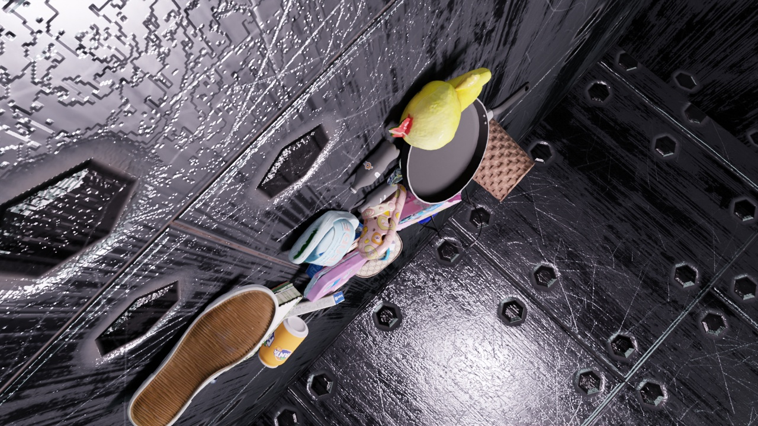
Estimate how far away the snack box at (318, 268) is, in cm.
124.7
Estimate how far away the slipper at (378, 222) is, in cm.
120.4
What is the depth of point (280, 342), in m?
1.409
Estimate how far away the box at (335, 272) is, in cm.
124.5
